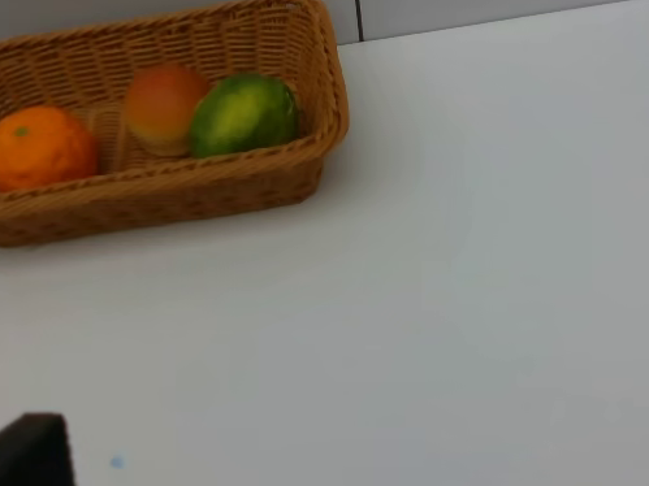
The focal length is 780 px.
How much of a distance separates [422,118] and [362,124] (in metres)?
0.045

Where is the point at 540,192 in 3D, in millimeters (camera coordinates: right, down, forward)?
(144, -33, 520)

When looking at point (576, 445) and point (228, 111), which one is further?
point (228, 111)

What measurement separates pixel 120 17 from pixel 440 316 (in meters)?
0.368

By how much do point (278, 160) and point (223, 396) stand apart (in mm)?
143

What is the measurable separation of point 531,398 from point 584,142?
21.4 cm

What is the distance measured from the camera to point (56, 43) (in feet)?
1.958

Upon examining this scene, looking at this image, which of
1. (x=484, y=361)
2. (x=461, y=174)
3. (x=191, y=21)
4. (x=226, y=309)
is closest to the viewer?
(x=484, y=361)

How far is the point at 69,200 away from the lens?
0.478m

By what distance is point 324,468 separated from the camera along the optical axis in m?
0.405

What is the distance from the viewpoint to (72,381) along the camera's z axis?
467 millimetres

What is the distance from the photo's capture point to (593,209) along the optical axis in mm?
502

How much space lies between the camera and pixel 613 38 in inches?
24.63

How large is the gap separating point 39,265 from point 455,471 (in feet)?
1.026

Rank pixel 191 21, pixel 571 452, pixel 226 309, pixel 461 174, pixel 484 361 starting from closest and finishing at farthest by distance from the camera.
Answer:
pixel 571 452 < pixel 484 361 < pixel 226 309 < pixel 461 174 < pixel 191 21

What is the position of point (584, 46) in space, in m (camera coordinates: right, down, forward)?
(0.207, -0.156, 0.624)

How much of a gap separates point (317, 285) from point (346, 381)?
0.075 meters

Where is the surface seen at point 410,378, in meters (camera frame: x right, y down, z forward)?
(0.048, 0.076, 0.435)

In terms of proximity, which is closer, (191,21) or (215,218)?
(215,218)

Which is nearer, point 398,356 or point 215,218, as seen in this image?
point 398,356

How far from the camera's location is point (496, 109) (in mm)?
586

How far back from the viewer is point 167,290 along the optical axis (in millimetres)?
507

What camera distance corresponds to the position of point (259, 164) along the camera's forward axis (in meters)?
0.475
